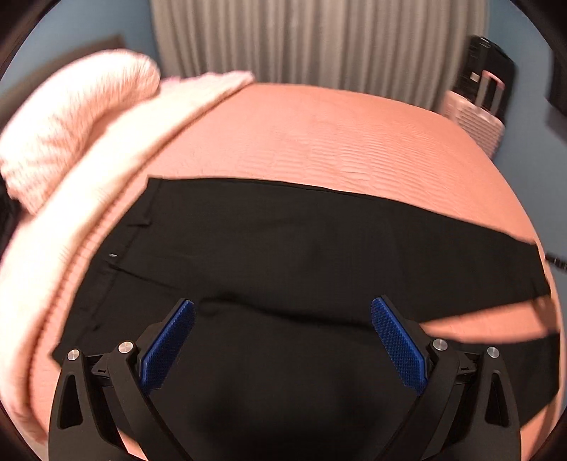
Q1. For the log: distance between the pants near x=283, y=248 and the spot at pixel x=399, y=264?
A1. 16.7 cm

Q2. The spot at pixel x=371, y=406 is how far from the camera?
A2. Maybe 17.3 cm.

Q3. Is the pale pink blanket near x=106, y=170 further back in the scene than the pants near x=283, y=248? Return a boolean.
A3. true

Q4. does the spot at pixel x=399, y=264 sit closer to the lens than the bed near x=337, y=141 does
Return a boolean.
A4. true

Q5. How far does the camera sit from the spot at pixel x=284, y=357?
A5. 20.9 cm or so.

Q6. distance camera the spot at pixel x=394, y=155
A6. It's 47.1 cm away.

